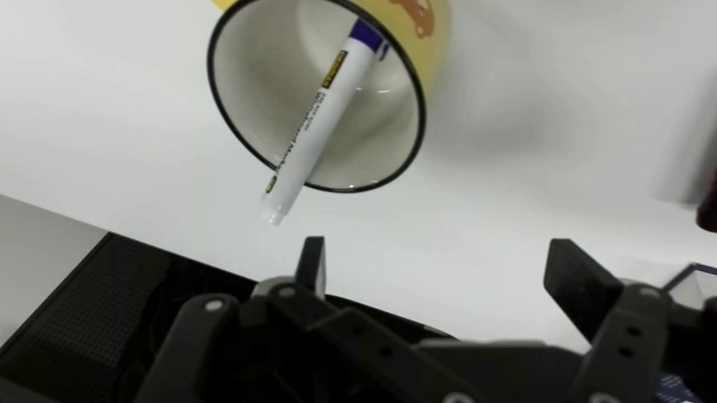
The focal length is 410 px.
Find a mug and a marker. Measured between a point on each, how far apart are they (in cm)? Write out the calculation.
Mug: pixel (270, 102), depth ≈ 20.3 cm
Marker: pixel (352, 63), depth ≈ 16.7 cm
Difference in the image plane ≈ 4.2 cm
Depth difference = 20.3 - 16.7 = 3.6 cm
Total distance = √(difference in the image plane² + depth difference²) = √(4.2² + 3.6²) = 5.5 cm
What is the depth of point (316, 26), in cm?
22.5
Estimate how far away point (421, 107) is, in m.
0.161
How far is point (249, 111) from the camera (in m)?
0.192
